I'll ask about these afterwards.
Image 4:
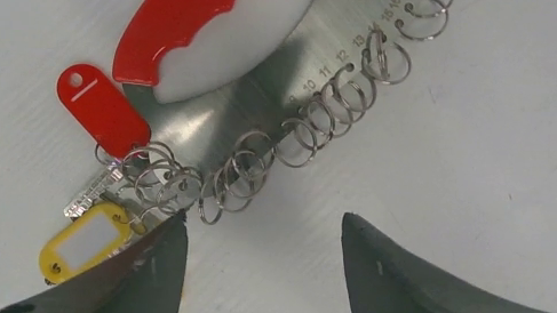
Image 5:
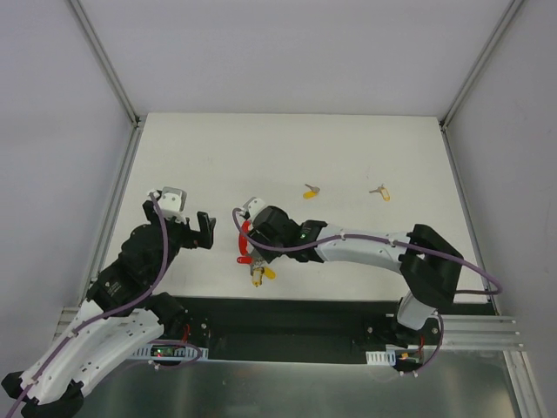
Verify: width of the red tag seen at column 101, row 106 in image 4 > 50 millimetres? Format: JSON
{"answer": false}
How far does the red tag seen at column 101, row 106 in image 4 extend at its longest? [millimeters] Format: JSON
{"answer_mm": 45}
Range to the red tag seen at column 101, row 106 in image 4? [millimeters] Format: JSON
{"answer_mm": 199}
